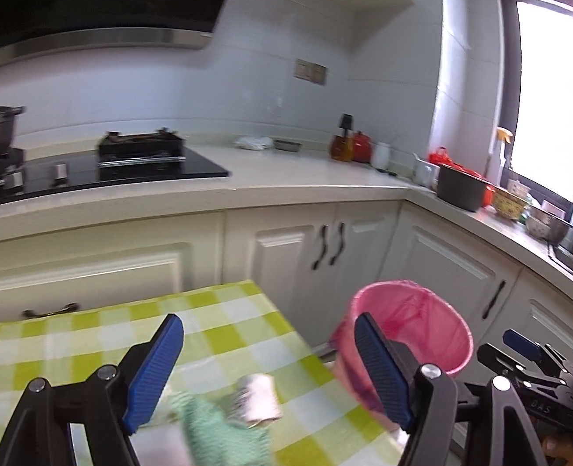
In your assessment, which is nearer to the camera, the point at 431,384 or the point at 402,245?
the point at 431,384

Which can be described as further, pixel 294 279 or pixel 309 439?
pixel 294 279

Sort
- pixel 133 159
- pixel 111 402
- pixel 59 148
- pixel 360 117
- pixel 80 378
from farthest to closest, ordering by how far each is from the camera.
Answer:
1. pixel 360 117
2. pixel 59 148
3. pixel 133 159
4. pixel 80 378
5. pixel 111 402

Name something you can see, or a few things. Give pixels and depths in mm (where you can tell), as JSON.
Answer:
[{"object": "small crumpled wrapper", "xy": [259, 396], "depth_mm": 266}, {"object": "pink-lined trash bin", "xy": [411, 333], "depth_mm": 512}, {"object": "countertop", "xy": [292, 175]}, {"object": "green checked table", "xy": [51, 355], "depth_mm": 265}, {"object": "green mesh cloth", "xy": [227, 442]}]

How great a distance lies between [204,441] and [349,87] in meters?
1.424

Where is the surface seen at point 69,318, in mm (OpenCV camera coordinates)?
(-377, 145, 343)

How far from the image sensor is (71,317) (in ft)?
1.139

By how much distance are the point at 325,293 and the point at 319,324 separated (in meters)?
0.140

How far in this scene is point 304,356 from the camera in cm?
39.5

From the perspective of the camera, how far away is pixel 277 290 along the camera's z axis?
2.212 feet

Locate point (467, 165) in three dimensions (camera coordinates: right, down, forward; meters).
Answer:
(0.874, -0.335, 1.064)

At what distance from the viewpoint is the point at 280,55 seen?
0.965m

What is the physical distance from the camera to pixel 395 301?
0.509 metres

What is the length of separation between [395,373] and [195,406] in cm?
23.9

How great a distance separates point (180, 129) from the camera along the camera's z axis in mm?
888

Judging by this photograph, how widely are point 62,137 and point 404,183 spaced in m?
1.175

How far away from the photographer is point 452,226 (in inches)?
27.04

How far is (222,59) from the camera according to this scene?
852mm
